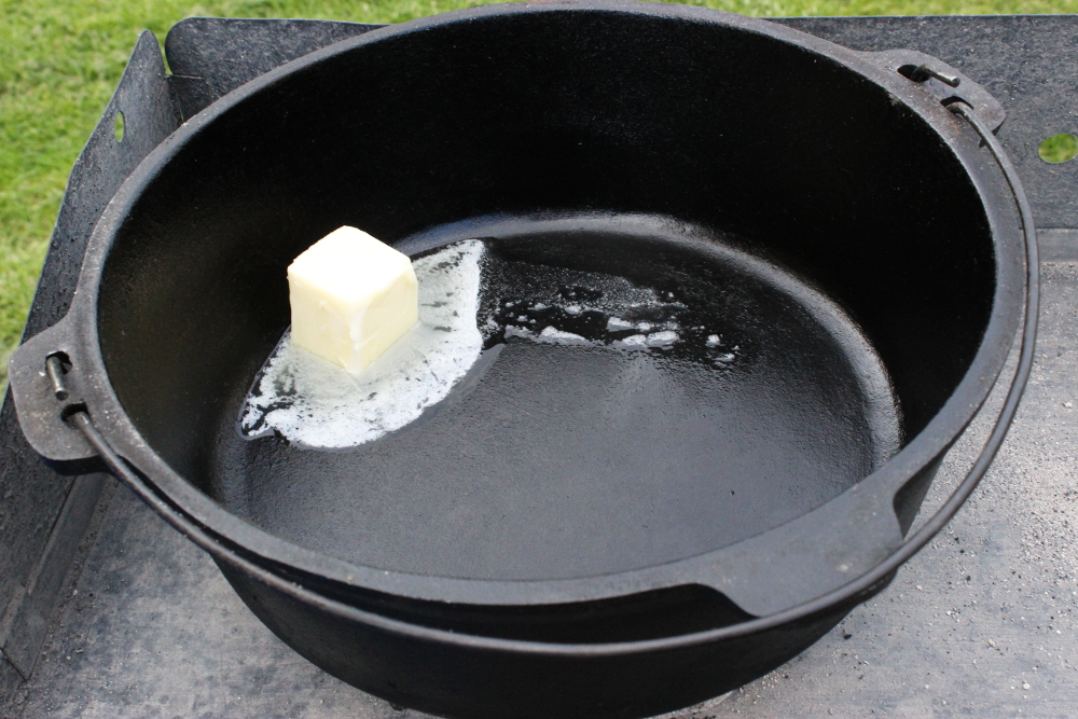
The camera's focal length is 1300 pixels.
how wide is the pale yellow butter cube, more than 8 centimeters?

no

